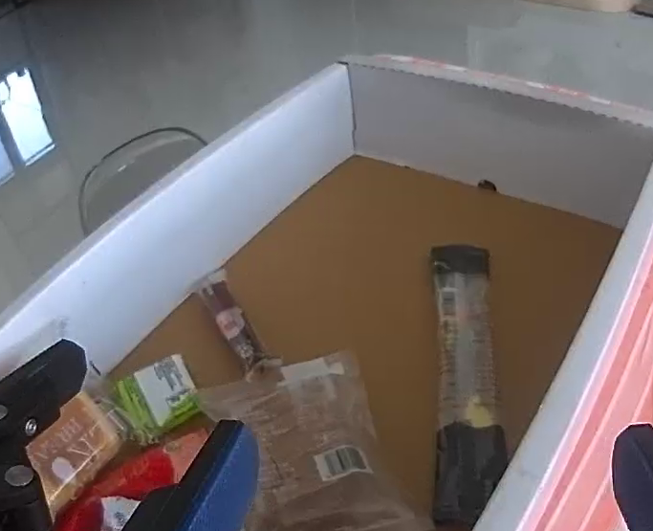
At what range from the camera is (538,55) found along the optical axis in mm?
1972

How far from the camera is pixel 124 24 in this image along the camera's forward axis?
122.83 inches

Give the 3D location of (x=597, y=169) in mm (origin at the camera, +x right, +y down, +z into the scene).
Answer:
(205, -75, 414)

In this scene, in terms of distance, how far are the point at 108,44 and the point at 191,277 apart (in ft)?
9.649

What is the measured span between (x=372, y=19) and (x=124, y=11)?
1819mm

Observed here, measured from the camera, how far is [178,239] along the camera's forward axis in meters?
0.423

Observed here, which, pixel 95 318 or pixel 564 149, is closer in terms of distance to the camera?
pixel 95 318

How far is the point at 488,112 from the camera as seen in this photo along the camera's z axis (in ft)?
1.474

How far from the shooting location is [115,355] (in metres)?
0.404

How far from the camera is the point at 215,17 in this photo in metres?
2.863

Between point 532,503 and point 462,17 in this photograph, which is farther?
point 462,17

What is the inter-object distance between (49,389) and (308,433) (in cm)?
18.7

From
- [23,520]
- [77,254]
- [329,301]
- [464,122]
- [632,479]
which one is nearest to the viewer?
[632,479]

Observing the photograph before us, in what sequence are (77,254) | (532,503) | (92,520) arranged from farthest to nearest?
(77,254), (92,520), (532,503)

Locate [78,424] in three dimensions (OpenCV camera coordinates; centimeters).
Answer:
(-14.1, 8.6, 30.2)

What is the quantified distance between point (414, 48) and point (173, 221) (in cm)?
196.4

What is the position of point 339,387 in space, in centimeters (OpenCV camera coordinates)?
(0.7, 7.4, 35.2)

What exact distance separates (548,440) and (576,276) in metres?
0.217

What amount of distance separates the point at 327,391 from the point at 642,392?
19.6 centimetres

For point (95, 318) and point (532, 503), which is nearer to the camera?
point (532, 503)

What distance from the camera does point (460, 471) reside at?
0.976 feet

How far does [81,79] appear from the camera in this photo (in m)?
2.546

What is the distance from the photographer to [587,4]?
2233mm
